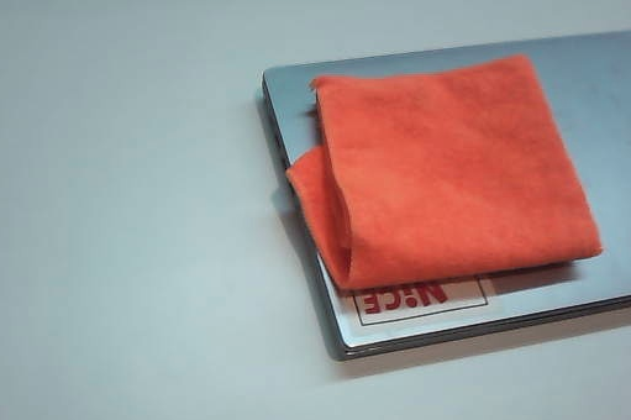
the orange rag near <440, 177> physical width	175 millimeters.
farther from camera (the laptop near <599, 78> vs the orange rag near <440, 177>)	The laptop.
